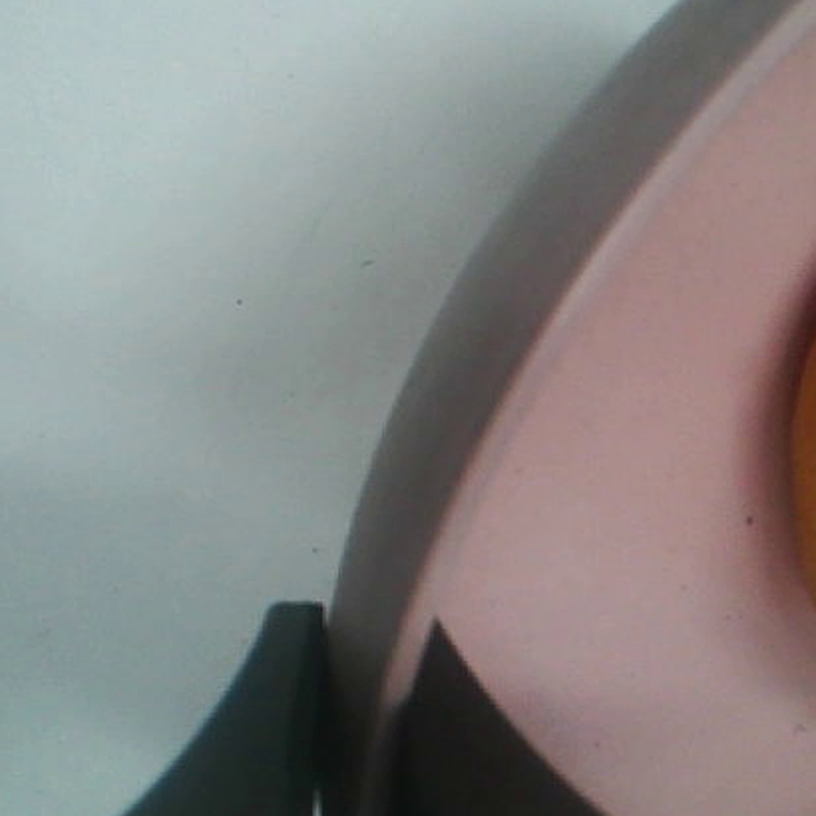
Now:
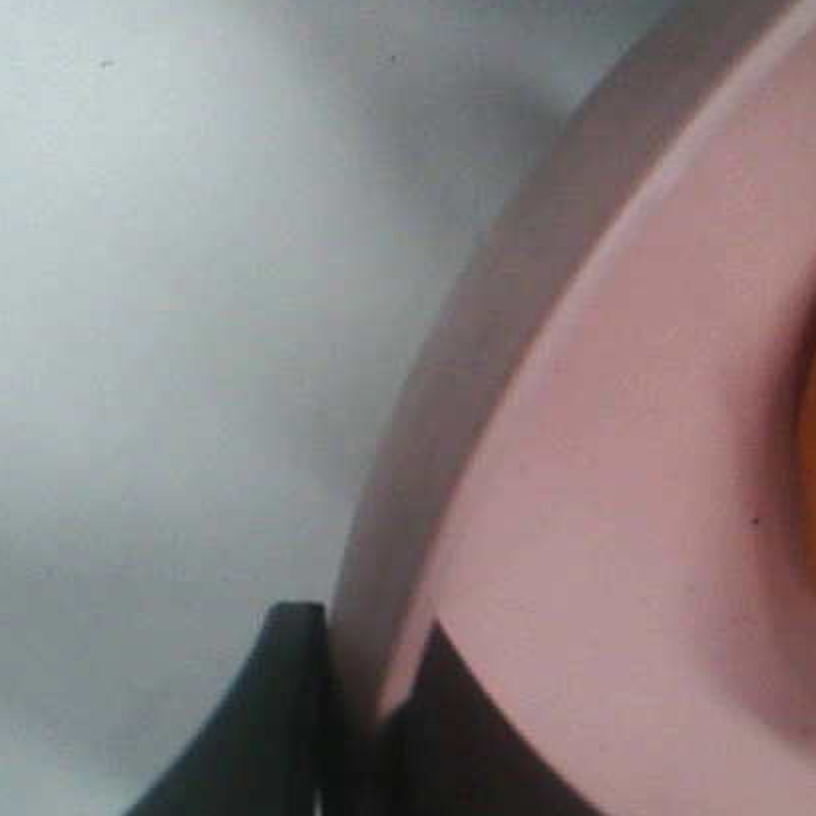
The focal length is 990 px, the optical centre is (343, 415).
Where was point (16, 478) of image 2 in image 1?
[477, 201]
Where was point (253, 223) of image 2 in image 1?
out of view
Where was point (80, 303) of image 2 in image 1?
[513, 13]
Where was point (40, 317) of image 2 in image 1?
[482, 35]
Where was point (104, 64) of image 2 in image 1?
out of view
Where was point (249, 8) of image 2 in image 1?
out of view
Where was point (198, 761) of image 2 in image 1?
on the gripper
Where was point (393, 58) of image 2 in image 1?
out of view
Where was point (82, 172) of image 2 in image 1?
out of view
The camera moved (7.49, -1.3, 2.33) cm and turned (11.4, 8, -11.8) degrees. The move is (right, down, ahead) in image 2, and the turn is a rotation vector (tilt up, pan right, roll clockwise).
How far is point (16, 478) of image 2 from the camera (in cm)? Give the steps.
Match in image 1: (477, 201)
Lens distortion: small
Corrected for the turn = (477, 201) rotated by (-11.4, -8, 11.8) degrees = (357, 418)
Disparity in x = 357 - 16 = 341 px
Pixels from centre = 357 - 343 = 14 px
Depth = (focal length * move right - pixels from centre * move ahead) / disparity = (990 * 7.49 - 14 * 2.33) / 341 = (7415.1 - 32.62) / 341 = 7382.48 / 341 = 21.6 cm
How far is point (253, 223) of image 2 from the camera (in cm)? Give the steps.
Match in image 1: out of view, so can't triangulate
Depth by eye: about 22.8 cm
